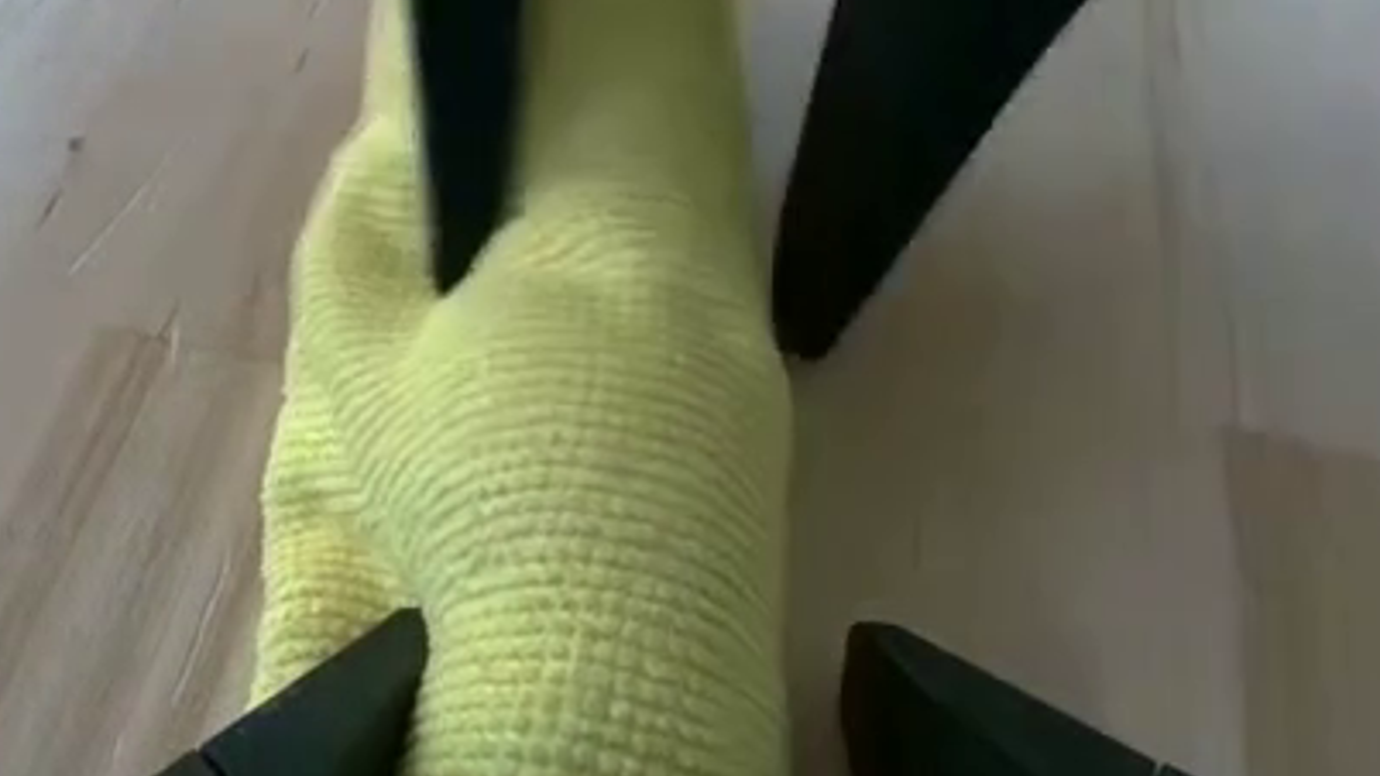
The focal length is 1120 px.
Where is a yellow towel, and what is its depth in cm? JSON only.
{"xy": [526, 475], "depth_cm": 9.9}
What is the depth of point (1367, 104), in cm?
17.0
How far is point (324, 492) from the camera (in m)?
0.116
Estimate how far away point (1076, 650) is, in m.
0.125
